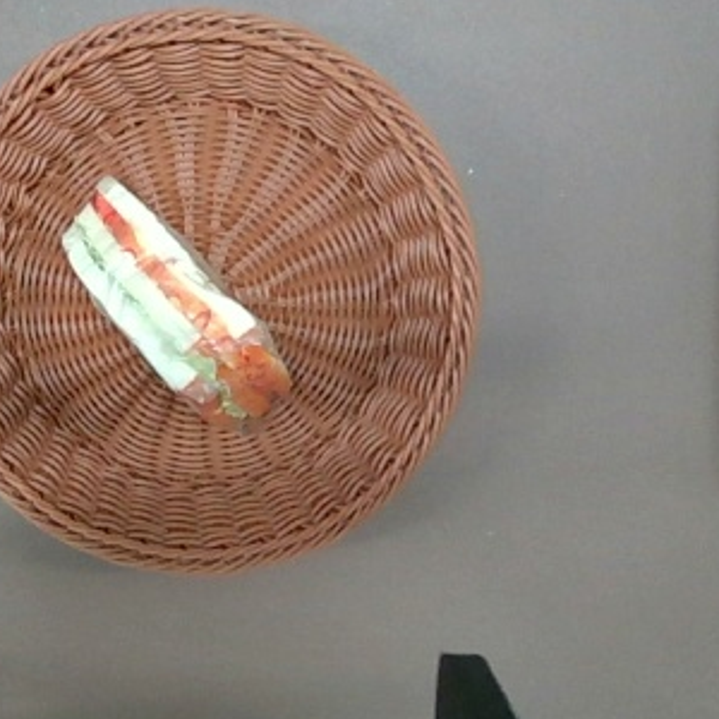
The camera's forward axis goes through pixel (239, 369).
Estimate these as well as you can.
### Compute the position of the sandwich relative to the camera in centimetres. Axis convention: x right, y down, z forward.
(-3.1, -3.0, 43.2)

